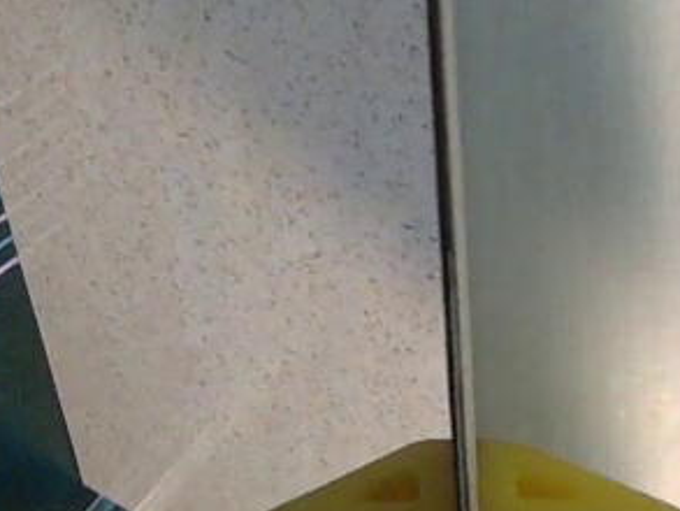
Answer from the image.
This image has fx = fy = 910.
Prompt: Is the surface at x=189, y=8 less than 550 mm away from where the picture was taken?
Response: yes

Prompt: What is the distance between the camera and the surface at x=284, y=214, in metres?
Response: About 0.429 m.

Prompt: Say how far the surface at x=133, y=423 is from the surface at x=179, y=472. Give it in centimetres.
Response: approx 4.8 cm

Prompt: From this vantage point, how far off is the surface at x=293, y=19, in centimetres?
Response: 35.1 cm.

